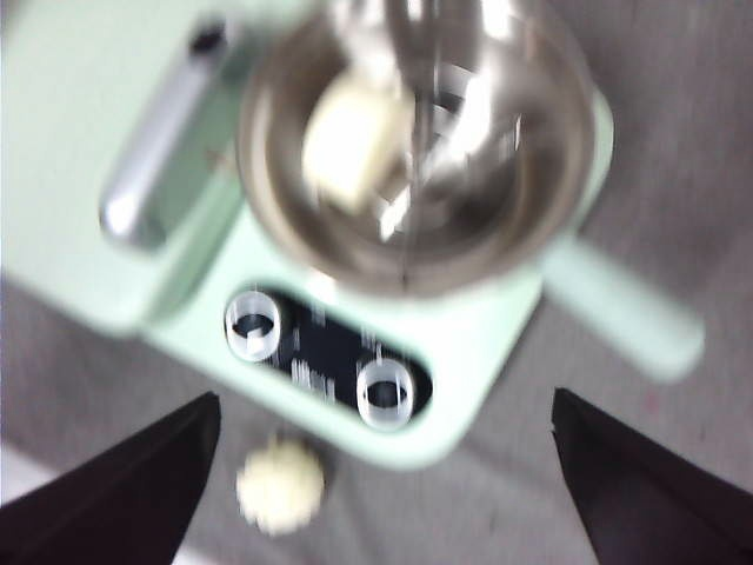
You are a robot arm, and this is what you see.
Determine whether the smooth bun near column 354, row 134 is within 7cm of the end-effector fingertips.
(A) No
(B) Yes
A
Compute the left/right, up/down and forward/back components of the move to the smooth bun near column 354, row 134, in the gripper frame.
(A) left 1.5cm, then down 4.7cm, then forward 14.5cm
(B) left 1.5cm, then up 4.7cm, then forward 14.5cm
B
